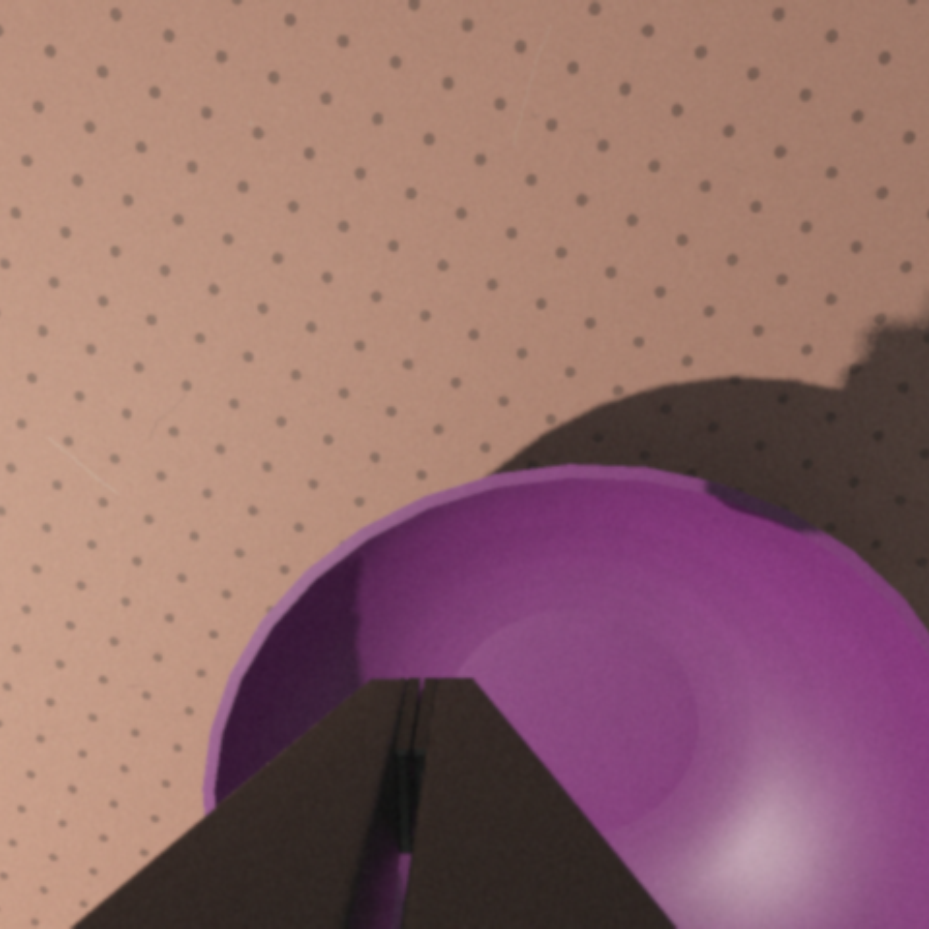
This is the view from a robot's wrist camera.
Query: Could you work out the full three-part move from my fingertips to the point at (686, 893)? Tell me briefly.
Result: You'd move 7.3cm to the right, 13.1cm down and 10.0cm forward.
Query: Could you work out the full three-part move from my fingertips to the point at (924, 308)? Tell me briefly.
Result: You'd move 13.0cm to the right, 5.1cm up and 11.8cm forward.
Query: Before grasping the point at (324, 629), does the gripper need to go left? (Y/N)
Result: Y
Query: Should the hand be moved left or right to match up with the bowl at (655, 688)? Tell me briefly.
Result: right
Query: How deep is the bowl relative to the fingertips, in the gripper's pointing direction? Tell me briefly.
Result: The bowl: 11.2cm.
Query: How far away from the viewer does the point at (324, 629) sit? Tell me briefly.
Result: Estimated at 20.9cm.
